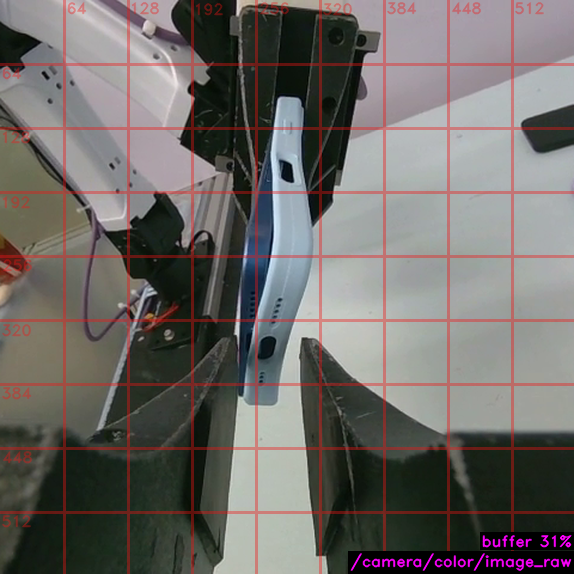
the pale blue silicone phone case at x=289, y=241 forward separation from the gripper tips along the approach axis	1.3 centimeters
